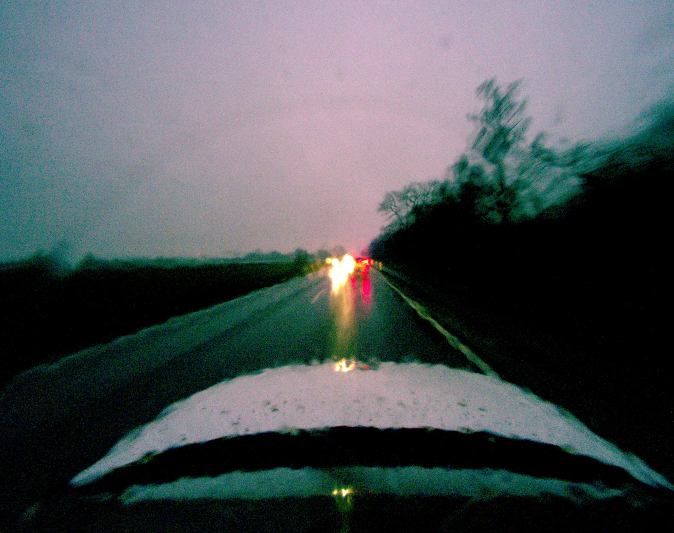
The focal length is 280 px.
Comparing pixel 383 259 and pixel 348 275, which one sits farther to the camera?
pixel 383 259

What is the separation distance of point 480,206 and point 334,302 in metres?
13.3

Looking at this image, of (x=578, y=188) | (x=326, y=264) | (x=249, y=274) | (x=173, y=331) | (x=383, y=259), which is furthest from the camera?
(x=326, y=264)

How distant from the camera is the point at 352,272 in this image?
24.0 m

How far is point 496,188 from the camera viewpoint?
17.6 meters

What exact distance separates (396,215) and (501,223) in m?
22.9

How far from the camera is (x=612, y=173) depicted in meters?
9.47

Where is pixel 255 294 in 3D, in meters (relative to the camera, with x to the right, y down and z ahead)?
(-3.76, 1.29, 13.45)

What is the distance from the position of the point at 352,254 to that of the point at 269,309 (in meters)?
15.7

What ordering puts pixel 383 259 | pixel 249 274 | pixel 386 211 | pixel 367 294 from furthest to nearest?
pixel 249 274
pixel 386 211
pixel 383 259
pixel 367 294

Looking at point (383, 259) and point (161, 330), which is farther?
point (383, 259)

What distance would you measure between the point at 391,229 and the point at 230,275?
26811 mm

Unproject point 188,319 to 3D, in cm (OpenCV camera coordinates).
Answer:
(-435, 152, 868)

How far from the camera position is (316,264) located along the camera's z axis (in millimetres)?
37451

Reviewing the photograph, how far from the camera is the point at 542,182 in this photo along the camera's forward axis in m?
16.0

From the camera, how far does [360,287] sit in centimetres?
2389

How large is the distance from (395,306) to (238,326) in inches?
178

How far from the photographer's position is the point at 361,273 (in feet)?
78.4

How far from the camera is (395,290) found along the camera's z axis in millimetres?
12862

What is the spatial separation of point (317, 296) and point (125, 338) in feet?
19.4

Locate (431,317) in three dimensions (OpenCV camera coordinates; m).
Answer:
(2.34, 1.24, 6.86)

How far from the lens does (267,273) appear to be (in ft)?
145

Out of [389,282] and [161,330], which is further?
[389,282]
